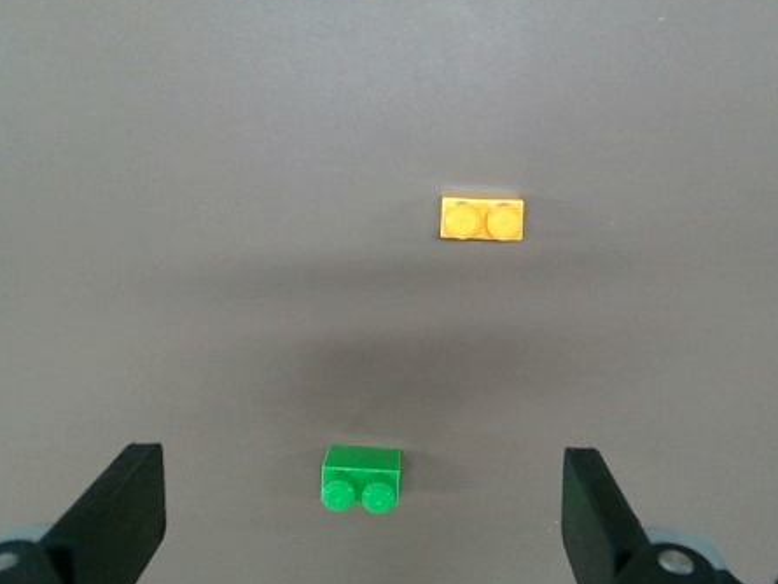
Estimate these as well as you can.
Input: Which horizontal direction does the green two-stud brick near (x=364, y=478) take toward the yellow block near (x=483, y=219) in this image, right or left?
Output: right
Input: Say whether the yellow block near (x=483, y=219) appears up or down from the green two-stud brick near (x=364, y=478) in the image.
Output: up
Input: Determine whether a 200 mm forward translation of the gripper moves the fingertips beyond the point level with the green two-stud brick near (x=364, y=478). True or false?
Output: false
